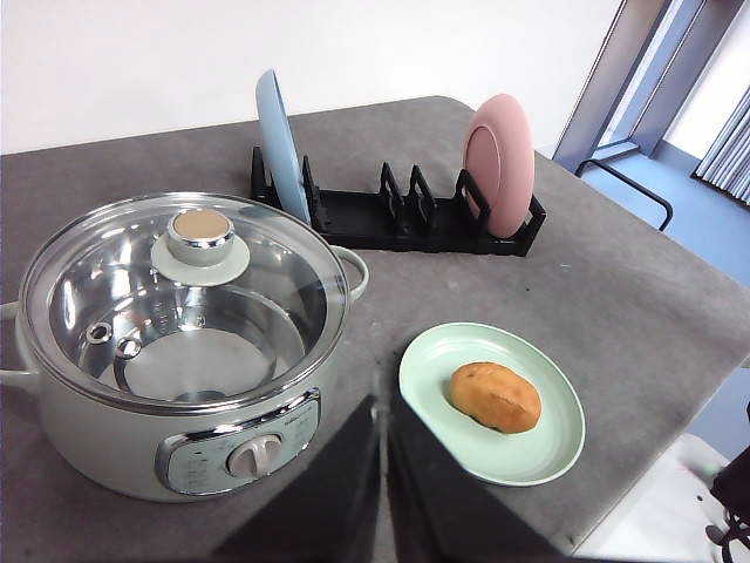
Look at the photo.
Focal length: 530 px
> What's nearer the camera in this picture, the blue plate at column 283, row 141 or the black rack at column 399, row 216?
blue plate
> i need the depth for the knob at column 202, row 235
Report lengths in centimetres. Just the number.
38.4
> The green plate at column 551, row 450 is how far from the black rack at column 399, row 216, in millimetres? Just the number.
360
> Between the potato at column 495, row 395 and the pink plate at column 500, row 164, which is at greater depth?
pink plate
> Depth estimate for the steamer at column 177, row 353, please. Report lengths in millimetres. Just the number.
514
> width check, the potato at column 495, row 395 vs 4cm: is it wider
Yes
